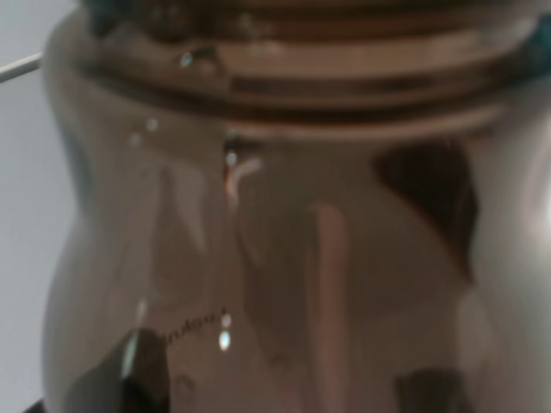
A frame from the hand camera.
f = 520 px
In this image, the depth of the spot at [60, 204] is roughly 32.6 centimetres.
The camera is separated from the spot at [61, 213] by 32.4 centimetres.
